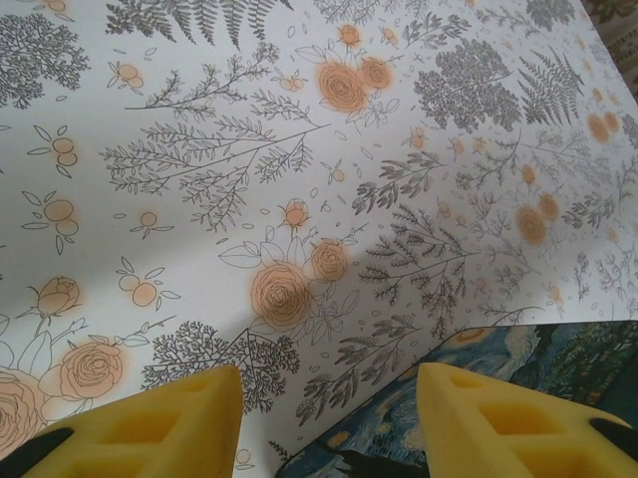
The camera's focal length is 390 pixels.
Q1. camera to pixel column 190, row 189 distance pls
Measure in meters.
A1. Around 0.234 m.

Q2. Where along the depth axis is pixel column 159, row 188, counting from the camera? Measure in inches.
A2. Estimated at 8.9 in.

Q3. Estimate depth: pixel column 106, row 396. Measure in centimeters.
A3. Pixel column 106, row 396 sits about 18.8 cm away.

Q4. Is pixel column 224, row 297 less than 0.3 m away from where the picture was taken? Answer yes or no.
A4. yes

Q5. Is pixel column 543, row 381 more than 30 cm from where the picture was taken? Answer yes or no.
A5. no

